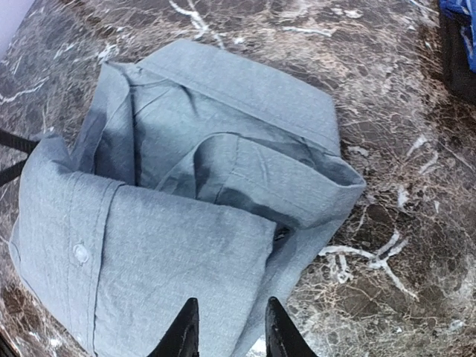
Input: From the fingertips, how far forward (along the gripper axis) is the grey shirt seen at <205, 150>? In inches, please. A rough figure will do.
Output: 4 inches
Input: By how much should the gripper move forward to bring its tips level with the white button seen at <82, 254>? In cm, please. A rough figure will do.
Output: 4 centimeters
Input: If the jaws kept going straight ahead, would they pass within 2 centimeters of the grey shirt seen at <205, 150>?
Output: no
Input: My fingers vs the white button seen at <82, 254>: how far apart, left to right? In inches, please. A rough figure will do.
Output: 4 inches to the left
